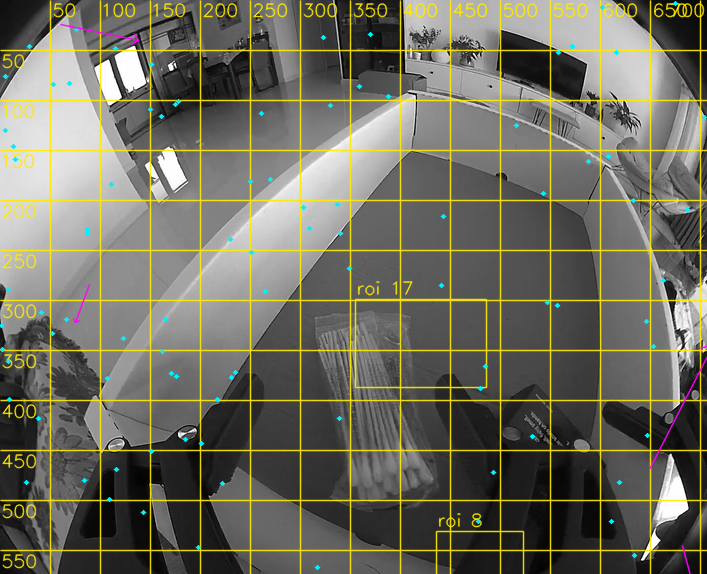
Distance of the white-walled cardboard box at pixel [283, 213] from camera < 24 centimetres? Yes
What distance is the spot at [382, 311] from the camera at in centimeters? Roughly 21.7 centimetres
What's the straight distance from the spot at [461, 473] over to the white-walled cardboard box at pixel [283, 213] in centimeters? Roughly 21.7 centimetres
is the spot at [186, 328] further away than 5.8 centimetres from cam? Yes
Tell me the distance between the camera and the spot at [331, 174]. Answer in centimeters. Roughly 20.6 centimetres
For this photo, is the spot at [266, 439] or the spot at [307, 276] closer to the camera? The spot at [266, 439]
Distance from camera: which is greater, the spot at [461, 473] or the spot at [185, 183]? The spot at [185, 183]
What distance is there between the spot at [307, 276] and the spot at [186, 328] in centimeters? Roughly 12.6 centimetres
